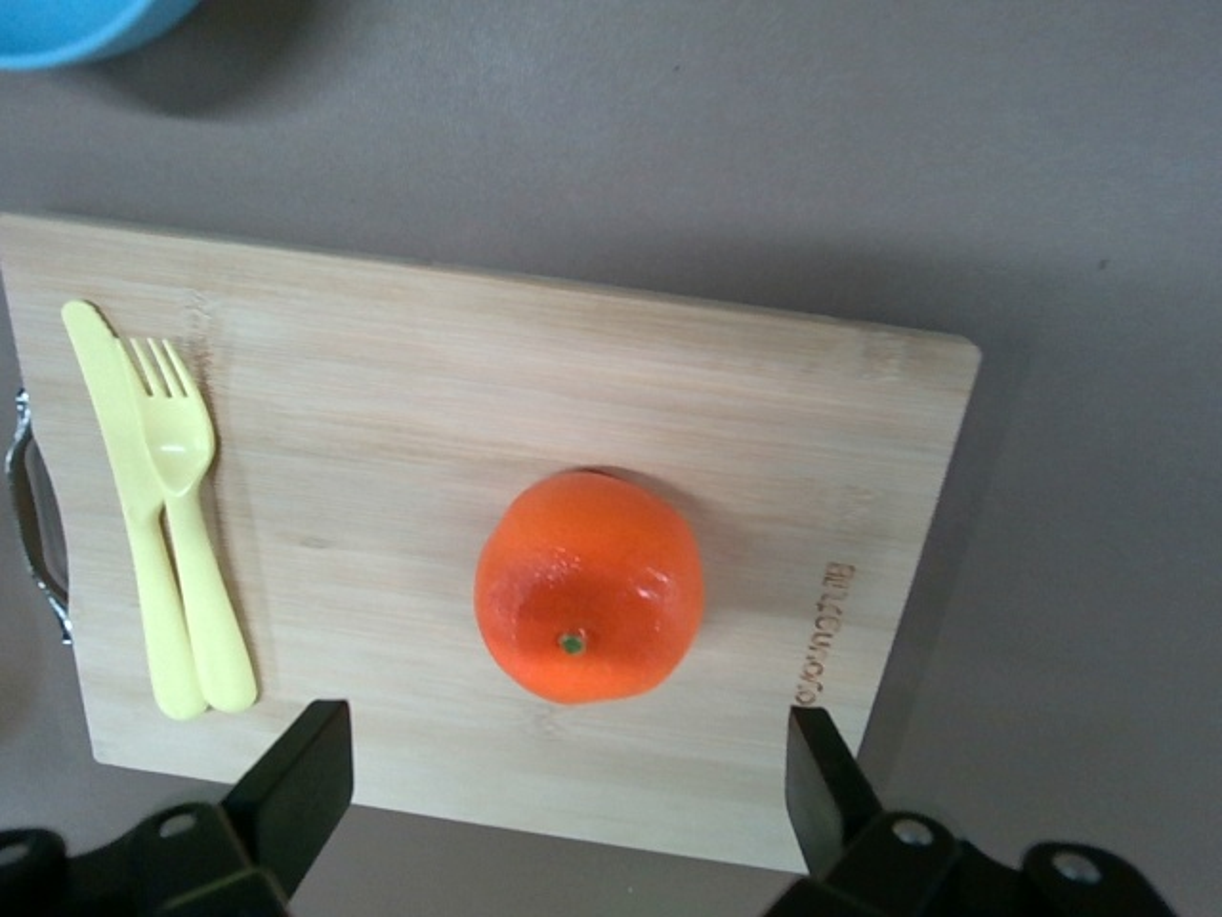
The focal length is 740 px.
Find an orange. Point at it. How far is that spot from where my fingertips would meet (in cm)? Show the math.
Where the fingertips would meet: pixel (570, 746), depth ≈ 16.4 cm
Orange: pixel (587, 577), depth ≈ 21.8 cm
Ahead = object depth − fingertip depth = 21.8 − 16.4 = 5.4 cm
Right of the fingertips ≈ 0.2 cm
Down from the fingertips ≈ -3.0 cm
Total distance = √(ahead² + right² + down²) = √(5.4² + 0.2² + (-3.0)²) = 6.2 cm
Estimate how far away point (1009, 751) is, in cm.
30.9
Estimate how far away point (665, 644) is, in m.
0.228
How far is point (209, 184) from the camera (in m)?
0.247
